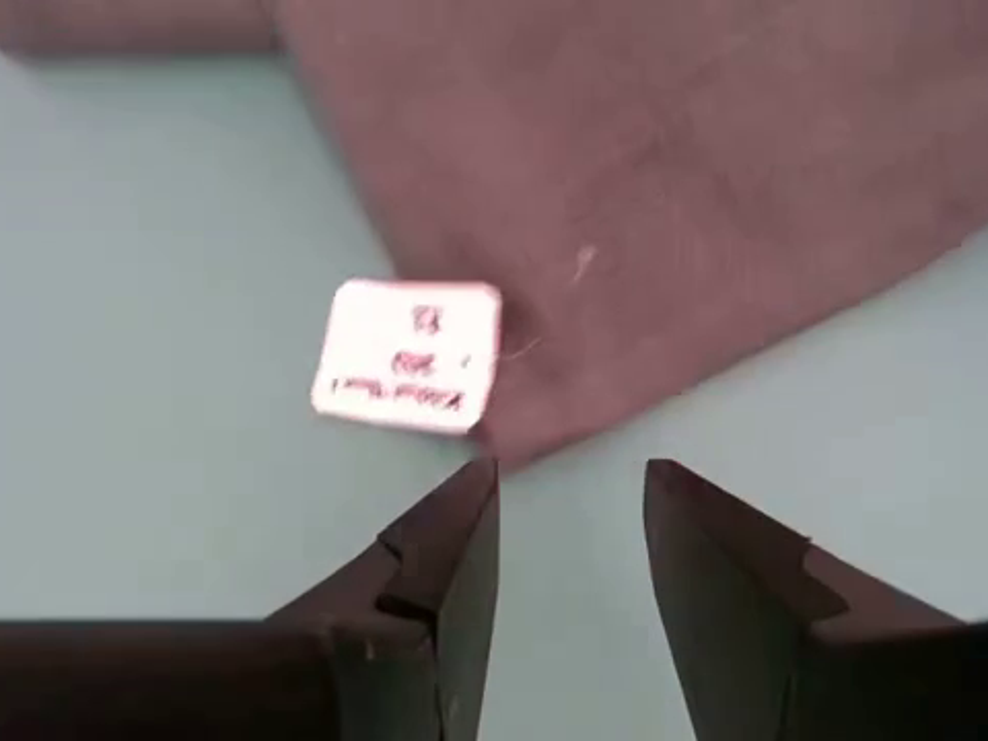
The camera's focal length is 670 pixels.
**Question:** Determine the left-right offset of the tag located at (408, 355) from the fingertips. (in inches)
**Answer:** 1.4 inches to the left to line up with the tag located at (408, 355).

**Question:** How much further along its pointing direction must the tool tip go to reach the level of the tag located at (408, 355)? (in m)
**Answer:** The tag located at (408, 355): 0.073 metres.

